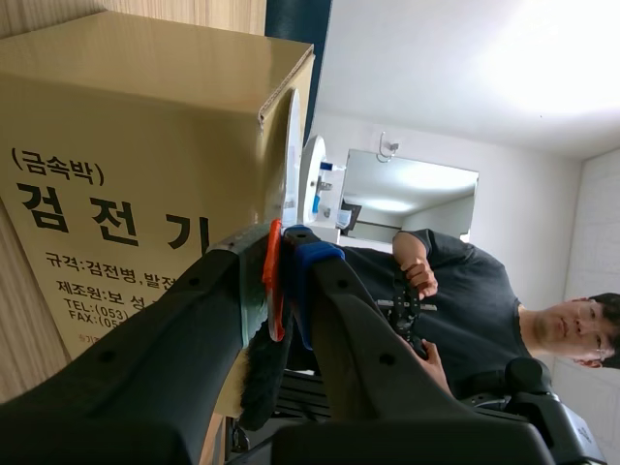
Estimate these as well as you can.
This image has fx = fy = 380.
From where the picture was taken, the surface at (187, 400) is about 2.9 inches away.
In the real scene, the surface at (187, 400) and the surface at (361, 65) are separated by 87.6 inches, point to point.
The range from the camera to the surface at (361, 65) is 81.6 inches.
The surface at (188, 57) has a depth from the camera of 5.8 inches.
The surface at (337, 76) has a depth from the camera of 88.1 inches.
